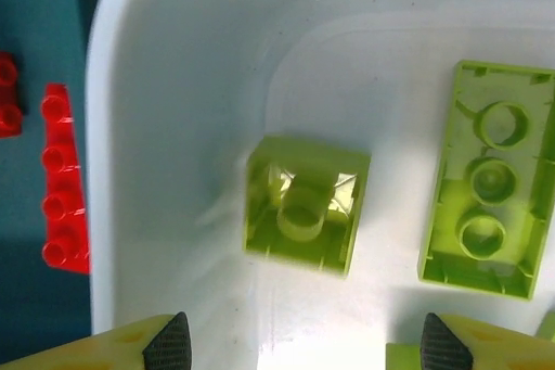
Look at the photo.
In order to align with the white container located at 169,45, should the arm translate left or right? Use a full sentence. Measured against the claw, the white container located at 169,45 lies left.
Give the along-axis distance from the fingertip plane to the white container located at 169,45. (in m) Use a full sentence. Looking down the gripper's axis, the fingertips are behind the white container located at 169,45 by 0.025 m.
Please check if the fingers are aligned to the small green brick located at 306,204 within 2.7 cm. yes
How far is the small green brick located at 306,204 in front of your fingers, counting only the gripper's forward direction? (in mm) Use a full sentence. Depth-wise, along the approach, the small green brick located at 306,204 lies in front of the fingers by 36 mm.
